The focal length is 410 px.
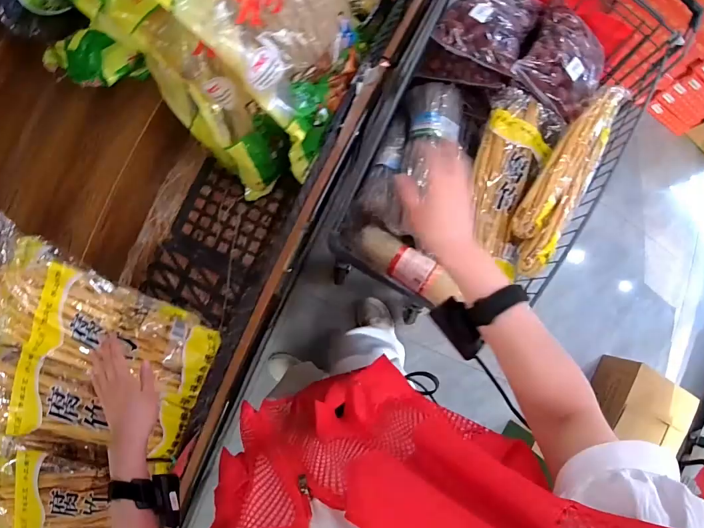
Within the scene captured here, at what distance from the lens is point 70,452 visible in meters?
0.488

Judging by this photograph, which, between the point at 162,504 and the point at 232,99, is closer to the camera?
the point at 162,504

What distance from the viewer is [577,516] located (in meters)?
0.178

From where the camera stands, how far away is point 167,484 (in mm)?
413

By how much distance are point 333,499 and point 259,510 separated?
69 mm

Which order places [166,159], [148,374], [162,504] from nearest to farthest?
[162,504]
[148,374]
[166,159]

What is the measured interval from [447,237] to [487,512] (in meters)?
0.288

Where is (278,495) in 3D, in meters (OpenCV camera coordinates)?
(-0.069, 0.218, 0.337)

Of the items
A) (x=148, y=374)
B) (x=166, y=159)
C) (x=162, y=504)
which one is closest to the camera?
(x=162, y=504)

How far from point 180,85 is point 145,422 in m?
0.439

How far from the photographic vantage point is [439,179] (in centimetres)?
44.3

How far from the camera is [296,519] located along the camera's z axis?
301 millimetres

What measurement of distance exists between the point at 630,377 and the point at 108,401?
5.064 ft

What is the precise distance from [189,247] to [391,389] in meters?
0.418

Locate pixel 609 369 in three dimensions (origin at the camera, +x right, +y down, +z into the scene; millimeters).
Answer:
(1024, 433, 1370)

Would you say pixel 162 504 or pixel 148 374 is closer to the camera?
pixel 162 504

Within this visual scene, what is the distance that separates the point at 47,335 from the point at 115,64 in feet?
1.198

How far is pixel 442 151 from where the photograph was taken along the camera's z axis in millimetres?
447

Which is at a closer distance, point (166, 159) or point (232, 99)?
point (232, 99)

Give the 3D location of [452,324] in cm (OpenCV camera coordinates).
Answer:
(10.7, 6.5, 42.9)

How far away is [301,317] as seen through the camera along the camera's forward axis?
4.524 feet

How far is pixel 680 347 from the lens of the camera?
1502 mm

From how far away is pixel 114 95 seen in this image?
559 millimetres
